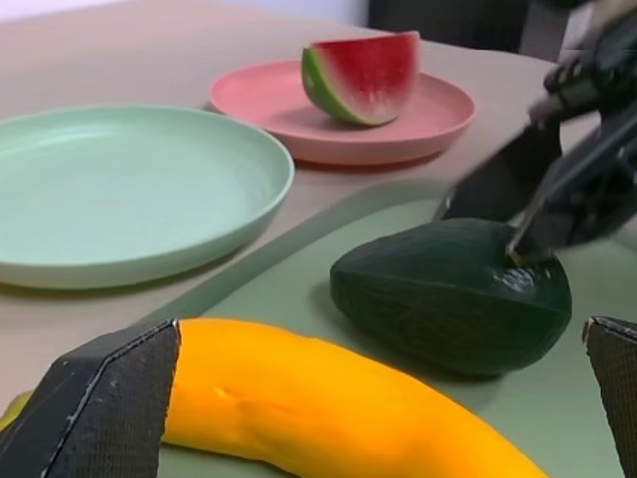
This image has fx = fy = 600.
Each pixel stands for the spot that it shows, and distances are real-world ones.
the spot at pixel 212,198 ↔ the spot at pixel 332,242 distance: 3.0 inches
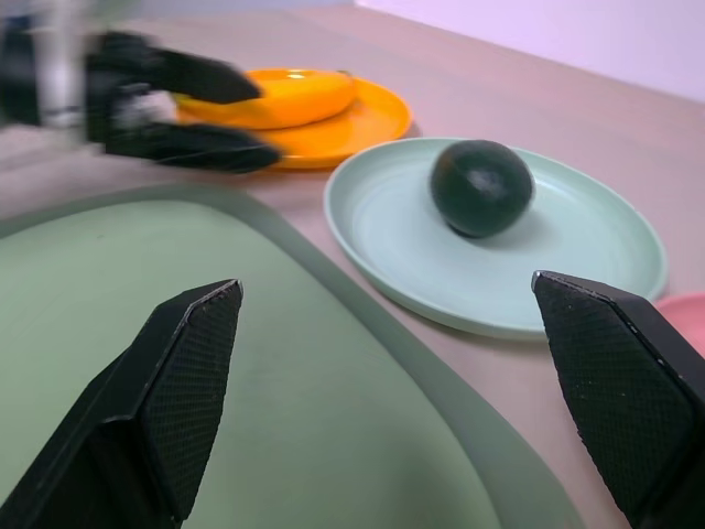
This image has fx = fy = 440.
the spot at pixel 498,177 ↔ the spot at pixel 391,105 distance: 8.0 inches
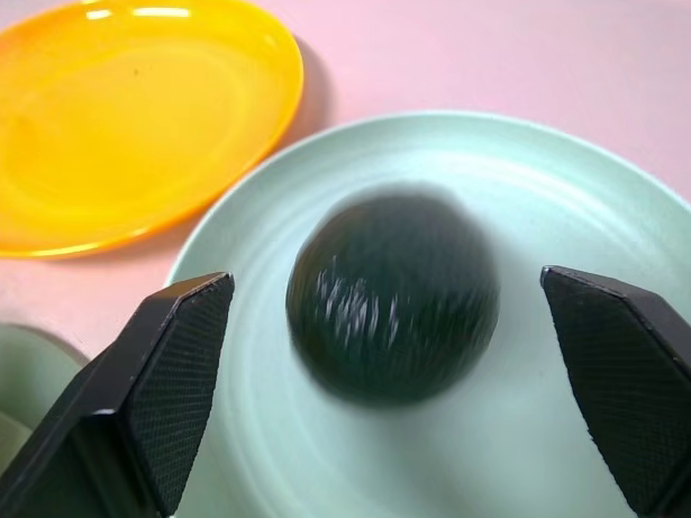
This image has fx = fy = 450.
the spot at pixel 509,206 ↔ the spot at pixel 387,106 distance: 3.3 inches
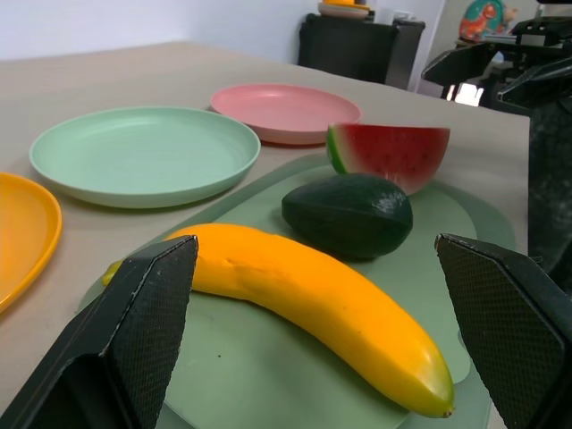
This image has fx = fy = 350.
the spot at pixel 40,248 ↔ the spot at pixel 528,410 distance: 9.7 inches
